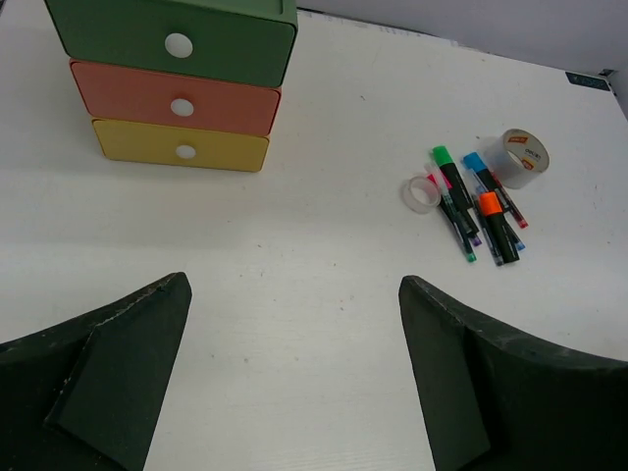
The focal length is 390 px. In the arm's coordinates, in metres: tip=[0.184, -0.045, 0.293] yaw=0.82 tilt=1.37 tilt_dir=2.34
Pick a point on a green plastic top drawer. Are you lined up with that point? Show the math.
Green plastic top drawer: at (238, 41)
Spot straight below the gripper: (226, 376)
Offset right in the picture ≈ -0.033 m, after correcting for the viewing angle (in raw pixels, the point is right of the landing spot)
Offset up in the picture ≈ 0.236 m
Picture right, in the arm's axes = (cos(yaw), sin(yaw)) = (cos(0.82), sin(0.82)) = (0.682, 0.731)
Picture up, in the arm's axes = (-sin(yaw), cos(yaw)) = (-0.731, 0.682)
Move = offset right × picture right + offset up × picture up = -0.033 × (0.682, 0.731) + 0.236 × (-0.731, 0.682) = (-0.195, 0.137) m
Goal = tip + move = (0.184, -0.045) + (-0.195, 0.137) = (-0.011, 0.092) m
Length of the move = √((-0.195)² + 0.137²) = 0.238 m
Lined up (within 0.02 m)? 0.238 ≥ 0.02, so no
